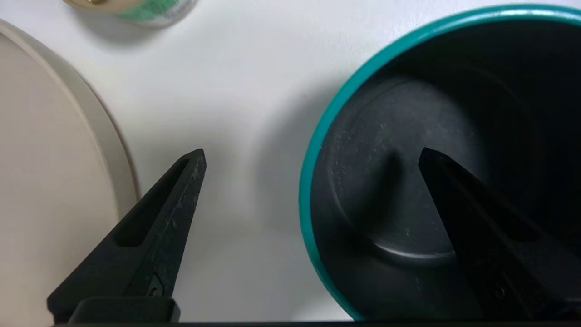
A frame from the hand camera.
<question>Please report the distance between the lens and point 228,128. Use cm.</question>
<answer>16.4 cm</answer>
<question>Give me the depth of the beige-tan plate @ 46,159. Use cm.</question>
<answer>18.4 cm</answer>
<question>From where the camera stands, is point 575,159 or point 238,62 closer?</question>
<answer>point 575,159</answer>
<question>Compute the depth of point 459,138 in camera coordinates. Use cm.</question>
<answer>14.5 cm</answer>
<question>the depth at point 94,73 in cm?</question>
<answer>16.7 cm</answer>
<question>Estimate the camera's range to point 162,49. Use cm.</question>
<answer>16.1 cm</answer>
